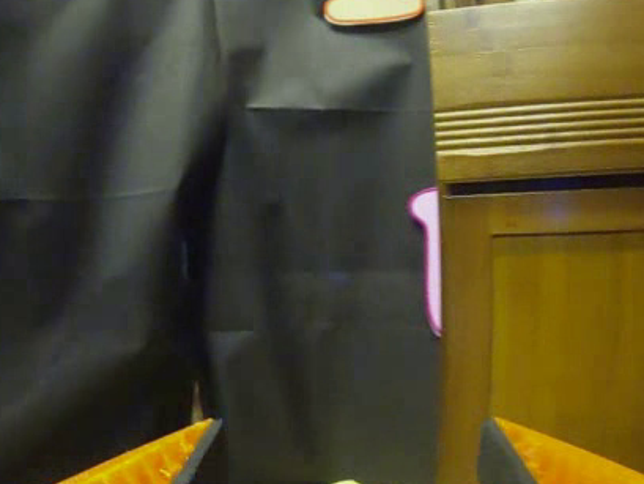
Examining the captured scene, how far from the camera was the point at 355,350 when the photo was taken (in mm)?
752

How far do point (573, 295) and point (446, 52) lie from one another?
208mm

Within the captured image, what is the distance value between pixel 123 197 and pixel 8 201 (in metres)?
0.142

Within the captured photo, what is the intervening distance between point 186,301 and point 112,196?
0.203 m

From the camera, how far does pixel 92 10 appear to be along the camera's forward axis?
0.531 meters

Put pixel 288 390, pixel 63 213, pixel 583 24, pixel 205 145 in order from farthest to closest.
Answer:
pixel 288 390
pixel 205 145
pixel 63 213
pixel 583 24

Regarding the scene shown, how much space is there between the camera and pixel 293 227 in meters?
0.733

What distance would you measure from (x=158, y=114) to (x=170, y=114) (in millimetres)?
18

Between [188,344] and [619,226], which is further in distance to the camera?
[188,344]

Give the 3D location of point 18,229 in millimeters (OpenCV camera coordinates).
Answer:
(-310, -7, 449)

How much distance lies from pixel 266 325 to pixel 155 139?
0.338 m

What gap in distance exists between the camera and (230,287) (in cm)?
70.8

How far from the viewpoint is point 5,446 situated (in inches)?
16.17

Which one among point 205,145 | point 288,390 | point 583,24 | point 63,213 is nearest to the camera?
point 583,24

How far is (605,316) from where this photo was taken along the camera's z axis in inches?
11.70

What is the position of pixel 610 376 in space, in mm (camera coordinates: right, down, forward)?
(197, 111, 300)

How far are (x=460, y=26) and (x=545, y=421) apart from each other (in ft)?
1.077

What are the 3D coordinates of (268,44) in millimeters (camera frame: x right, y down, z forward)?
(-90, -354, 745)

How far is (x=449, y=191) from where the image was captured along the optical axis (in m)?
0.337

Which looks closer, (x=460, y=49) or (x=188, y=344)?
(x=460, y=49)

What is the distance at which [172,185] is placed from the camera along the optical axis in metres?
0.597

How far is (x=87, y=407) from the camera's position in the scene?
19.80 inches

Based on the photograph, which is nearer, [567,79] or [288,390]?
[567,79]
